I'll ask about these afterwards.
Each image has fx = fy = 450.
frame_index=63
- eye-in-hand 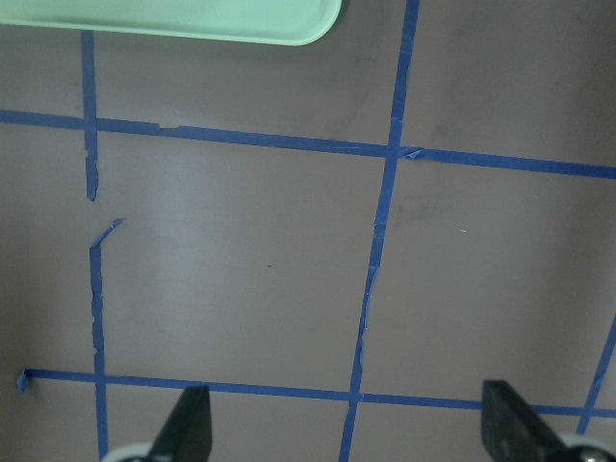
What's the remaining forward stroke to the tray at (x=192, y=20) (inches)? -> It's 7.5 inches.
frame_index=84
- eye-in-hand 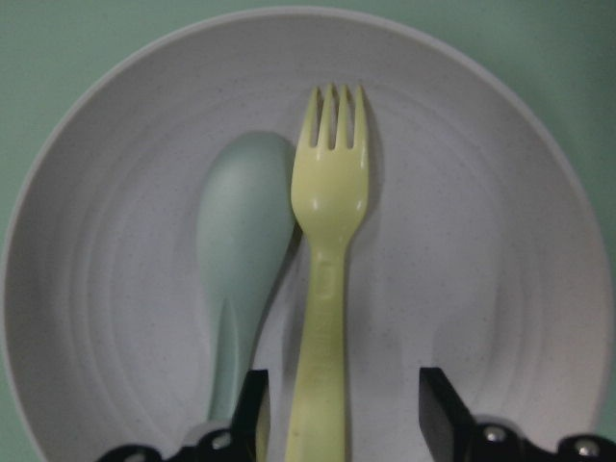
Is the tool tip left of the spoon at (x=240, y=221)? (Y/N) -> N.
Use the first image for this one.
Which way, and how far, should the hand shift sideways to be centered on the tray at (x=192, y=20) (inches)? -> Close to 4.0 inches left.
